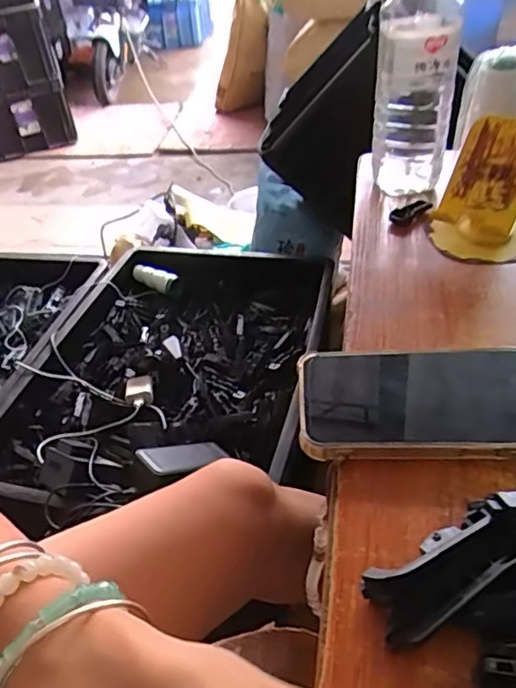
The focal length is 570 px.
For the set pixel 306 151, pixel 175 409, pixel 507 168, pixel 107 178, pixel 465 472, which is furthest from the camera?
pixel 107 178

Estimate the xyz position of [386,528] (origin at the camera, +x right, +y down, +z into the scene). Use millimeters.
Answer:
(62, 90, 291)

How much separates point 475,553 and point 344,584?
5.8 cm

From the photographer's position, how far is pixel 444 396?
34.2 centimetres

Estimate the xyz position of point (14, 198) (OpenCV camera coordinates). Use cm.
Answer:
(-97.1, -58.1, 218.6)

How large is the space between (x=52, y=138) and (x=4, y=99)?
257 mm

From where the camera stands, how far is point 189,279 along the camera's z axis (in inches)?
43.81

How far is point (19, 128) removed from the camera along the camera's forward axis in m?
2.516

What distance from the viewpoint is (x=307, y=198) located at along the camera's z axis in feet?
3.439

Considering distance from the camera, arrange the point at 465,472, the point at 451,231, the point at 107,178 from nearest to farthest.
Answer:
the point at 465,472, the point at 451,231, the point at 107,178

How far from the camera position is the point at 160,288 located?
3.500ft

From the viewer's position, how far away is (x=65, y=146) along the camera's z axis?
256.3 cm

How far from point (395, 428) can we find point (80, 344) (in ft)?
2.405

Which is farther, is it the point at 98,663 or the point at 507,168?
the point at 507,168

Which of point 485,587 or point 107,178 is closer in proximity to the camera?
point 485,587

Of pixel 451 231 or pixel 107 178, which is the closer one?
pixel 451 231

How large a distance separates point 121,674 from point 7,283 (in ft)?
3.571

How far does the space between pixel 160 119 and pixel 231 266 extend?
196.0cm

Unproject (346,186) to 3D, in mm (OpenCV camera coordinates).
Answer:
(147, -266, 964)

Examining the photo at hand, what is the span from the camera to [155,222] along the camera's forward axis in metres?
1.317

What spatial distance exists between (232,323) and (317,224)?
0.268m

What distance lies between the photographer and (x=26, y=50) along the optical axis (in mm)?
2311

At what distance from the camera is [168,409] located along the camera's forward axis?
32.83 inches
